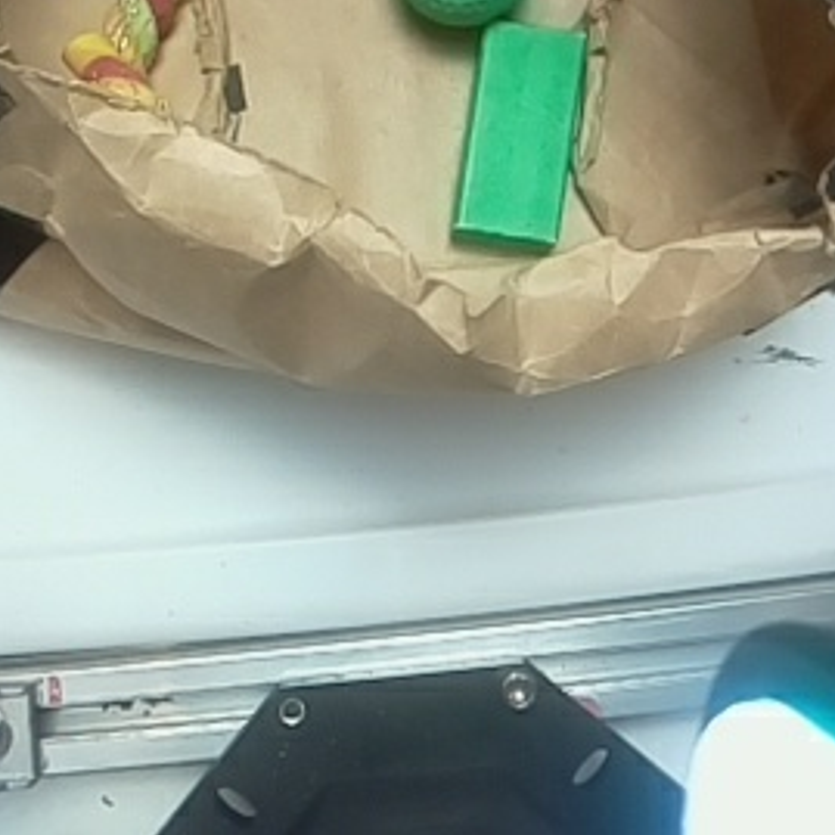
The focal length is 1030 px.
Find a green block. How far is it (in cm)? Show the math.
Pixel: (513, 159)
Opposite edges: (505, 245), (537, 30)
Size in pixels = √((537 − 505)² + (245 − 30)²) = 217 px
Actual size ≈ 6.2 cm
Depth = focal length × actual size ÷ size in pixels = 1030 × 6.2 ÷ 217 = 29.4 cm
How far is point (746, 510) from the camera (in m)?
0.283
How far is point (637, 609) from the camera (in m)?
0.284
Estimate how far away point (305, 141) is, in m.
0.301
